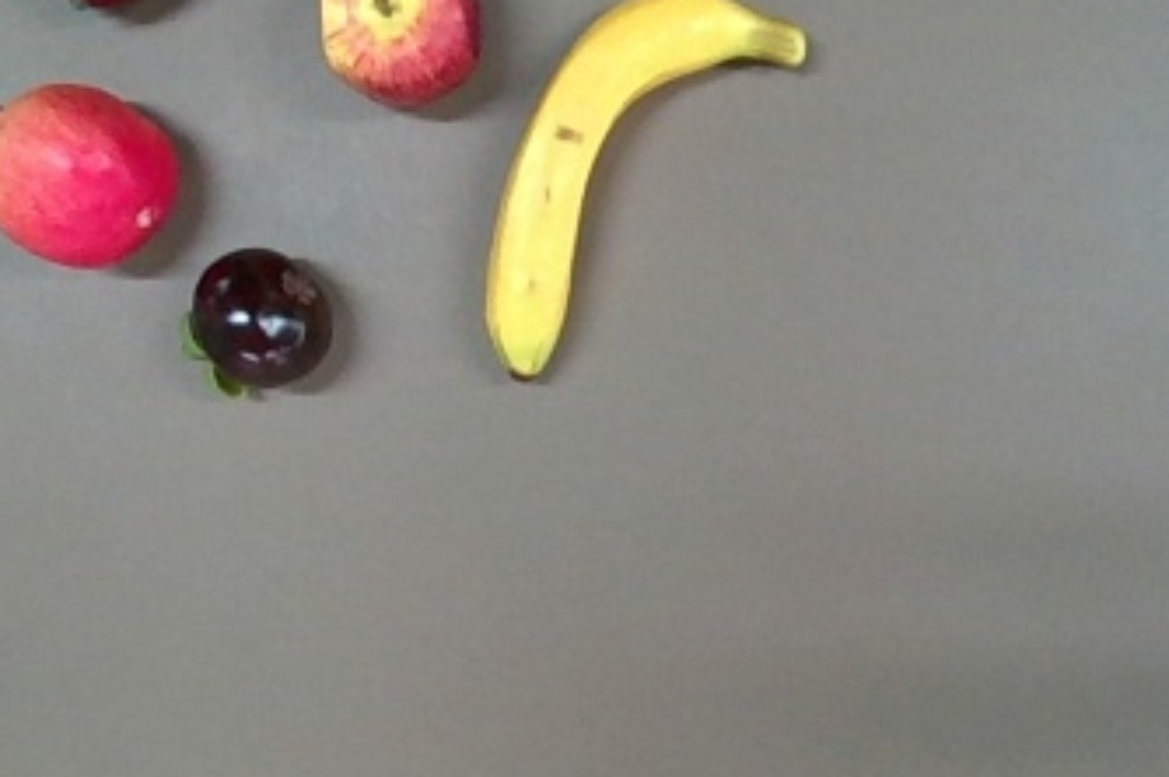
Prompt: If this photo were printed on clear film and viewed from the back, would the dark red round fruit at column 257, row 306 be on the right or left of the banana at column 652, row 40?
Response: right

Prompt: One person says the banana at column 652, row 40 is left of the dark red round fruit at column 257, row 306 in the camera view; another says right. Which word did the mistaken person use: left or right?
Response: left

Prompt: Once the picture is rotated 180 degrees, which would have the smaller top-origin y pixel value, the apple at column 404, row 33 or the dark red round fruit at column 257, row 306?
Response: the dark red round fruit

